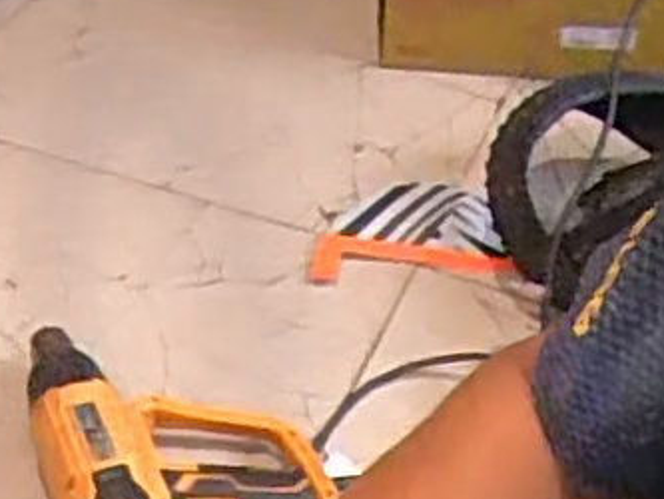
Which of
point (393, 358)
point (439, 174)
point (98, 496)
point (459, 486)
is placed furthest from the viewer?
point (439, 174)

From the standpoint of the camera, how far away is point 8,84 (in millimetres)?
1295

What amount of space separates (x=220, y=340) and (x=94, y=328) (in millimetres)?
112

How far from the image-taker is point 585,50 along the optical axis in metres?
1.258

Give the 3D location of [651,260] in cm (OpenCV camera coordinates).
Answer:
(9.0, 0.3, 35.0)

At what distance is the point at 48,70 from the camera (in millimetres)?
1330

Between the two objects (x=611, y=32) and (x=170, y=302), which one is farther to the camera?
(x=611, y=32)

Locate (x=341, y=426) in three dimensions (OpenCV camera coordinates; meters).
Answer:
(0.007, 0.144, 0.972)

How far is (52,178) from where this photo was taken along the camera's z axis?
3.931ft

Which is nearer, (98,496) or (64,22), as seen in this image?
(98,496)

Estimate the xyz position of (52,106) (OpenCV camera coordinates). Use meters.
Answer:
(-0.303, -0.154, 1.264)

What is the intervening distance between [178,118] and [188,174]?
0.066 meters

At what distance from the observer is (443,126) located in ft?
4.179

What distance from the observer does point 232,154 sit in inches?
47.29

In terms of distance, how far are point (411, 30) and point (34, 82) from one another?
0.419 metres

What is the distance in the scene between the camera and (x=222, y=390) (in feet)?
3.373

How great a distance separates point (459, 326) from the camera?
3.435ft

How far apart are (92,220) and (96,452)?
0.348 meters

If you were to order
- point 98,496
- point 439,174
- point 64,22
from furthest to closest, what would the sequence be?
point 64,22 > point 439,174 > point 98,496

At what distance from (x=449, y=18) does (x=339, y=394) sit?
0.477 meters

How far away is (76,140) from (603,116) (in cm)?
52.9

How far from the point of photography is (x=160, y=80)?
48.74 inches

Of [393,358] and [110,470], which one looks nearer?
[110,470]
